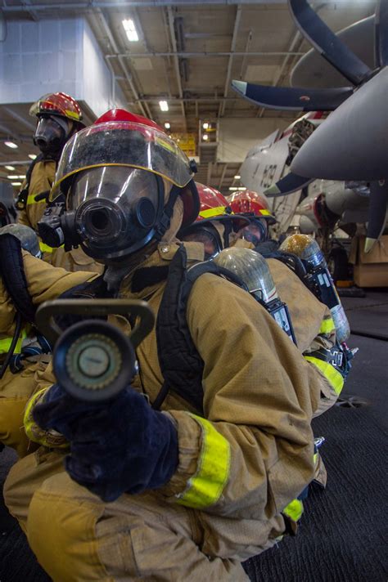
[request] Between the black glove at (113, 441) and the helmet face shield at (123, 152), what's the distance (millimeters)?
[reply] Approx. 608mm
[request] What's the spatial distance between the black gas mask at (106, 213) and the mask lens at (48, 135) (millimeters)?
[reply] Approx. 1119mm
[request] The helmet face shield at (123, 152) is how far from the camera (millimeters)?
[reply] Approx. 959mm
